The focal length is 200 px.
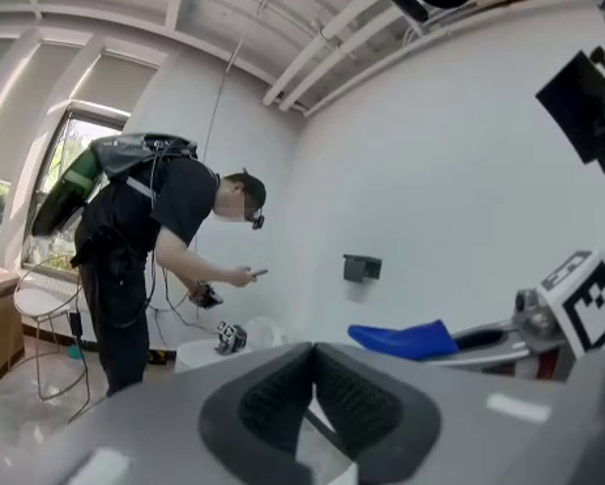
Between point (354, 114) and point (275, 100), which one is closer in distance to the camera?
point (354, 114)

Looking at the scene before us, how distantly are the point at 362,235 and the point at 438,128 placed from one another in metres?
0.713

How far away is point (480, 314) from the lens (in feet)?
1.807

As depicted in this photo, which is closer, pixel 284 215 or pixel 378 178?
pixel 378 178

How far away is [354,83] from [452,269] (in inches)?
65.12

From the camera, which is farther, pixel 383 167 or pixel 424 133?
pixel 383 167

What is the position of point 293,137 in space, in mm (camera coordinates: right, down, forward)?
(-105, -1160, 2035)

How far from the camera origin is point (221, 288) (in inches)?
63.77

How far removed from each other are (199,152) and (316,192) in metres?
1.096

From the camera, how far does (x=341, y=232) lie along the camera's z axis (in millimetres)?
1226

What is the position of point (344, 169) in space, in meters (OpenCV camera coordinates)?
(0.294, -0.519, 1.328)

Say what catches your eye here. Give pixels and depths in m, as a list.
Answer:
- cloth (404, 337): 0.154 m

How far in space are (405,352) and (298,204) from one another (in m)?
1.625

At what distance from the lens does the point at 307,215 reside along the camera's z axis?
5.128ft

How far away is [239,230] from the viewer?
1722 millimetres

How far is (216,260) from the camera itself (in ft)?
5.289

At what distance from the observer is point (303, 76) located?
1716mm

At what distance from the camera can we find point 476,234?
2.034 feet
